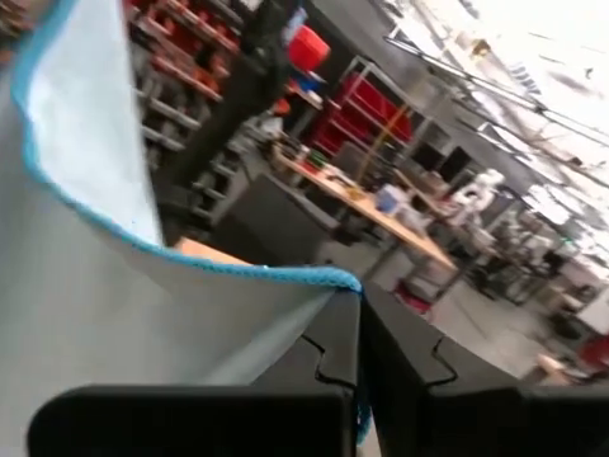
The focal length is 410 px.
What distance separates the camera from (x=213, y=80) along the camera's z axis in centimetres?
212.0

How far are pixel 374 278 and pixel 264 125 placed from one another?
182.6 centimetres

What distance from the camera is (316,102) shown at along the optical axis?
460.7 centimetres

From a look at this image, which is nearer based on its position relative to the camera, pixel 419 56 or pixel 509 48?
pixel 509 48

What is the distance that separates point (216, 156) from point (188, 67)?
1.670 meters

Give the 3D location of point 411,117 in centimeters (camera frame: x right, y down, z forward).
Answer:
(128.2, -132.6, 487.6)

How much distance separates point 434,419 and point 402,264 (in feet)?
12.563

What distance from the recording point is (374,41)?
4.709 metres

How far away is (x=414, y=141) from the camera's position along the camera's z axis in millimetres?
4839

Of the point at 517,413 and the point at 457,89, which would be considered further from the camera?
the point at 457,89

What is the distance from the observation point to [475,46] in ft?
14.729

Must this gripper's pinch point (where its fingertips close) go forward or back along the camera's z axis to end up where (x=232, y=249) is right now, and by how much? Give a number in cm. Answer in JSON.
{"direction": "forward", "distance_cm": 222.7}

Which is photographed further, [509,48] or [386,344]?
[509,48]

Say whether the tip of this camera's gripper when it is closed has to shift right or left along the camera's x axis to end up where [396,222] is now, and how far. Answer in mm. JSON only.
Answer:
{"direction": "right", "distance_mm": 673}

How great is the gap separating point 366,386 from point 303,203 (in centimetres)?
220.4

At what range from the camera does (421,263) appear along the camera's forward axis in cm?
381.7

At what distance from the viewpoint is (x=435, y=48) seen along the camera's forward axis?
15.158 feet

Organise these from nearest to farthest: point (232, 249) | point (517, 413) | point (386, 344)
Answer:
1. point (517, 413)
2. point (386, 344)
3. point (232, 249)

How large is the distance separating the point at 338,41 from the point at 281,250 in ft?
10.655

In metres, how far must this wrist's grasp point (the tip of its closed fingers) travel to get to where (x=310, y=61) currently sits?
2.383

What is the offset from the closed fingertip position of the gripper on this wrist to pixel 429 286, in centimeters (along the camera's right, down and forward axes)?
(116.7, 52.6, 373.6)

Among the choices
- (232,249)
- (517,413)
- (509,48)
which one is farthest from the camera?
(509,48)

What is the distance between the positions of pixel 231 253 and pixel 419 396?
2.323 m

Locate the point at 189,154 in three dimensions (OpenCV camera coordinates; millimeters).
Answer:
(-176, -114, 636)

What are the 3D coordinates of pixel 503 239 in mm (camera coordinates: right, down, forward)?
(2422, 132, 4929)

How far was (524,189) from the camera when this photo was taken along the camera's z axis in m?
4.680

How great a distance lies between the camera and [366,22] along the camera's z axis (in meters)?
4.648
